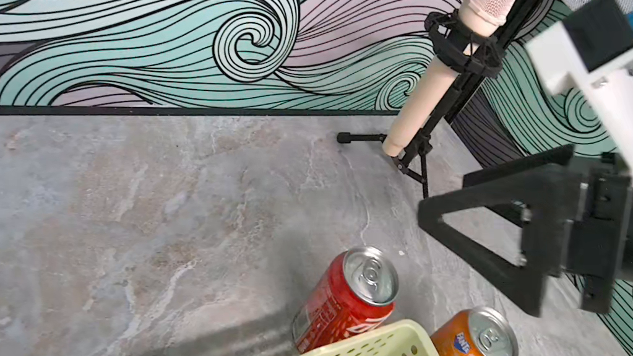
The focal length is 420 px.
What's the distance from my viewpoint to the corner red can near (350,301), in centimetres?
33.4 cm

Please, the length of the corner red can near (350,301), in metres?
0.096 m

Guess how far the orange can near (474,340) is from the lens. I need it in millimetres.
357 mm

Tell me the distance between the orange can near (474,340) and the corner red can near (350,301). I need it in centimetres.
11.4 cm

